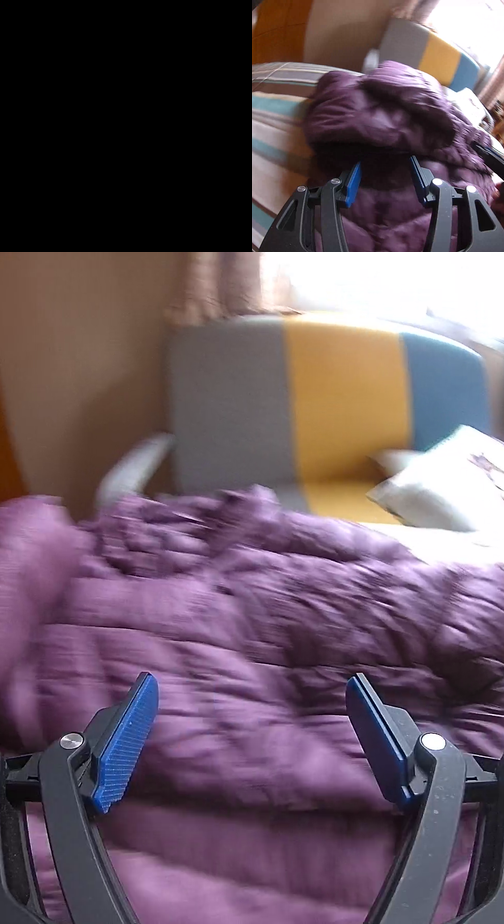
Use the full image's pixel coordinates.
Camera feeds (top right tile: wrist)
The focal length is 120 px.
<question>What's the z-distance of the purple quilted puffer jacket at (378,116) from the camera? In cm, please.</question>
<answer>12.0</answer>
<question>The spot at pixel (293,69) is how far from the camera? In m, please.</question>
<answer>0.288</answer>
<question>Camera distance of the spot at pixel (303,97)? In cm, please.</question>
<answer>21.3</answer>
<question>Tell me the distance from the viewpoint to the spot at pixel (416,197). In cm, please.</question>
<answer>12.3</answer>
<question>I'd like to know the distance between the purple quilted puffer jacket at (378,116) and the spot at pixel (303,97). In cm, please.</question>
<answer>19.1</answer>
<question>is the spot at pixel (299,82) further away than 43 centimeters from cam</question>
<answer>No.</answer>
